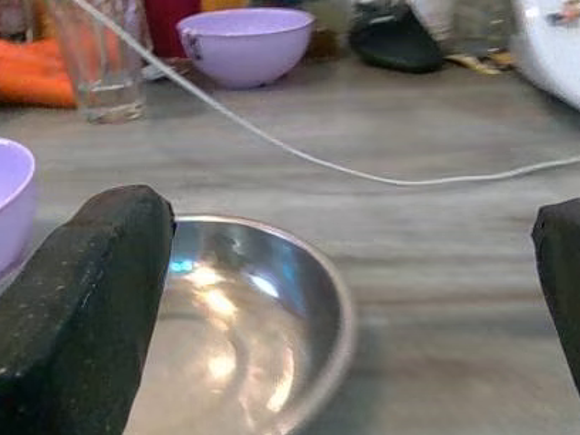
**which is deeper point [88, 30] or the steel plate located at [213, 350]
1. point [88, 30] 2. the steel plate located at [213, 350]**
1. point [88, 30]

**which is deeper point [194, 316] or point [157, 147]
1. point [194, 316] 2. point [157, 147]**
2. point [157, 147]

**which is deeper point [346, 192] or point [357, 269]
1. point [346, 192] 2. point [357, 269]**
1. point [346, 192]

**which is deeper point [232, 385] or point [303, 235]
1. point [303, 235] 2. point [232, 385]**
1. point [303, 235]

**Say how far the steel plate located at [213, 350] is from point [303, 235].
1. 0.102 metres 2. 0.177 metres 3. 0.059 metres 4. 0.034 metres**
1. 0.102 metres

